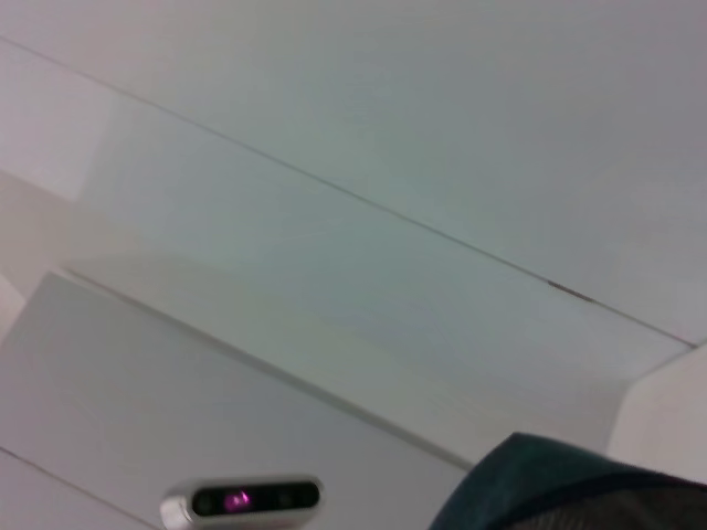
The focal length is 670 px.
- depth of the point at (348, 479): 1.39m
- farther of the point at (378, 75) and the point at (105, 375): the point at (105, 375)
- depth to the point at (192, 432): 1.42m
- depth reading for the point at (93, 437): 1.42m
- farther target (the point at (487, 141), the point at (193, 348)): the point at (193, 348)
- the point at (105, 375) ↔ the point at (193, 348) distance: 0.19m
